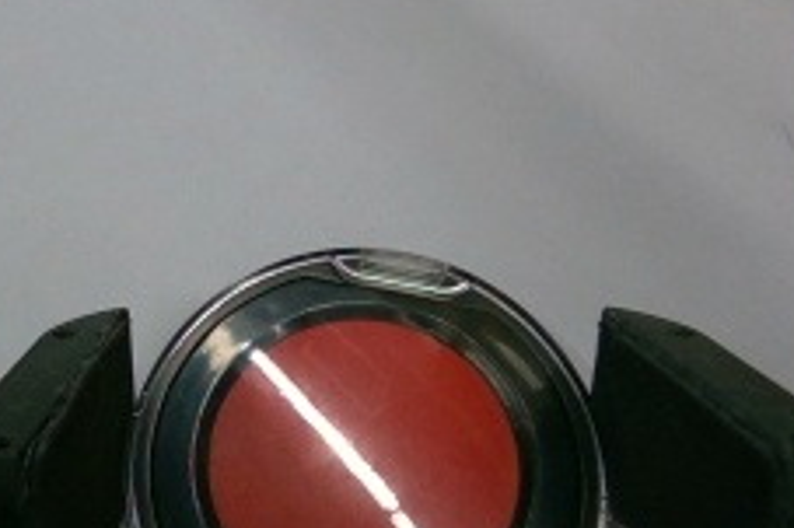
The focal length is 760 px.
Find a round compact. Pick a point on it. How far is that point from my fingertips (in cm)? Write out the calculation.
Where the fingertips would meet: at (359, 372), depth ≈ 11.2 cm
Round compact: at (369, 480), depth ≈ 8.3 cm
Ahead = object depth - fingertip depth = 8.3 - 11.2 = -2.9 cm
Right of the fingertips ≈ -0.1 cm
Down from the fingertips ≈ 1.0 cm
Straight-line distance = √(ahead² + right² + down²) = √((-2.9)² + (-0.1)² + 1.0²) = 3.1 cm
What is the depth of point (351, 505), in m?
0.08
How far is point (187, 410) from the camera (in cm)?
8.9
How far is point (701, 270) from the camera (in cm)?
11.3
